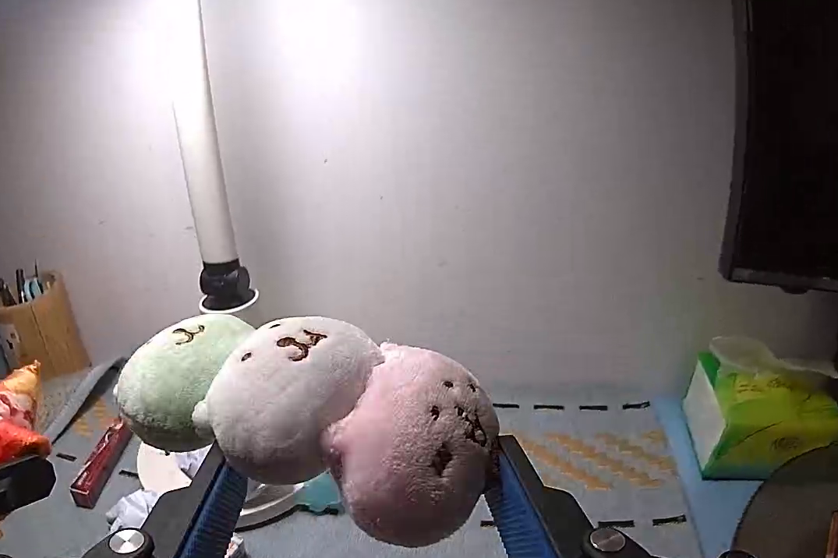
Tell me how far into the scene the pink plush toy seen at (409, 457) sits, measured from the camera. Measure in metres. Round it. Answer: Around 0.09 m.
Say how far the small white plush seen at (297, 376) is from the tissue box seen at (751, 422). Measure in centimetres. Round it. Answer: approx 32 cm
